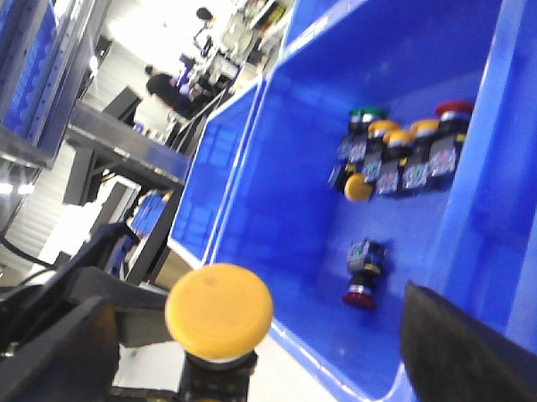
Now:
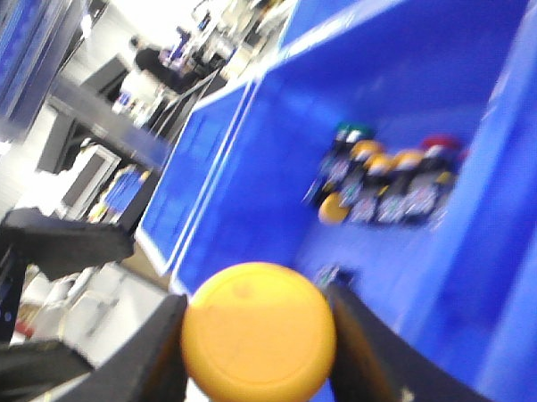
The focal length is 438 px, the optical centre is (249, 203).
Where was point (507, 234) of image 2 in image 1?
[526, 155]
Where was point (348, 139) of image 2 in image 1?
[363, 119]
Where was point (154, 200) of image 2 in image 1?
[181, 209]
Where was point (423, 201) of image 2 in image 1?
[445, 162]
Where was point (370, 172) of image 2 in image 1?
[390, 145]
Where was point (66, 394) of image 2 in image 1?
on the gripper
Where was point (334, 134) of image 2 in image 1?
[349, 118]
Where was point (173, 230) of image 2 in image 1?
[203, 236]
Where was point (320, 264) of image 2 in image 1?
[351, 241]
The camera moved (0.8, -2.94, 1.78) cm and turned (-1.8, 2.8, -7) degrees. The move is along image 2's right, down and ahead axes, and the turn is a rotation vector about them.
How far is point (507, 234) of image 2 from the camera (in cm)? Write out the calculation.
Same point in image 1: (526, 155)
Lens distortion: small
With the camera's turn undone = (526, 155) rotated by (1.8, -2.8, 7) degrees = (502, 175)
Shift in y = 175 - 234 = -59 px
Pixels from centre = 175 - 203 = -28 px
Depth = (focal length × move down - pixels from centre × move ahead) / shift = (438 × (-2.94) - (-28) × 1.78) / (-59) = (-1287.72 - (-49.84)) / (-59) = -1237.88 / (-59) = 21.0 cm
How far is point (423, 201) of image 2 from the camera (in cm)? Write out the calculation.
Same point in image 1: (445, 162)
Lens distortion: small
With the camera's turn undone = (445, 162) rotated by (1.8, -2.8, 7) degrees = (425, 172)
Shift in y = 172 - 201 = -29 px
Pixels from centre = 172 - 203 = -31 px
Depth = (focal length × move down - pixels from centre × move ahead) / shift = (438 × (-2.94) - (-31) × 1.78) / (-29) = (-1287.72 - (-55.18)) / (-29) = -1232.54 / (-29) = 42.5 cm
